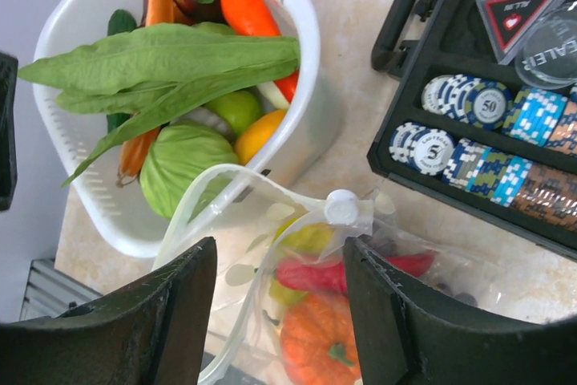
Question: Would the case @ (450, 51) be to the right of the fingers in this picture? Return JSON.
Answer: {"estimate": true}

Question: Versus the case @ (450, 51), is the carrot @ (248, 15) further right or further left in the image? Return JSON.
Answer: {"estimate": "left"}

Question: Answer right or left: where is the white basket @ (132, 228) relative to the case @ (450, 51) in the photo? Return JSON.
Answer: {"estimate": "left"}

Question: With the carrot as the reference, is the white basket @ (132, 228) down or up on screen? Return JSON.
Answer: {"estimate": "down"}

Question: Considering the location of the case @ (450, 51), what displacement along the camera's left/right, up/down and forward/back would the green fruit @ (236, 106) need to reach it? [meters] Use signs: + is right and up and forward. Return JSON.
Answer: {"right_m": 0.202, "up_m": 0.028, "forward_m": -0.081}

